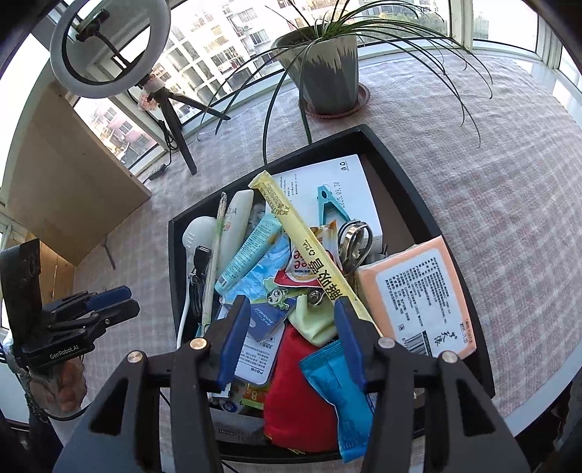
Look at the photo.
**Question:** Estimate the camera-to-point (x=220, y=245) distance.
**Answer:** Approximately 252 mm.

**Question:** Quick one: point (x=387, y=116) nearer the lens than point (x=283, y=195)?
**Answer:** No

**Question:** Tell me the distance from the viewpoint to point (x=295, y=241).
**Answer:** About 192 mm.

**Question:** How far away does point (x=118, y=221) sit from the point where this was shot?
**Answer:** 479 mm or so.

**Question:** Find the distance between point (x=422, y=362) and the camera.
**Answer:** Point (x=422, y=362) sits about 64 mm away.

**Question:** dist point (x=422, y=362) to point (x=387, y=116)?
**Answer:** approx 372 mm

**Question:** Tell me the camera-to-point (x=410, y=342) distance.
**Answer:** Its depth is about 143 mm.

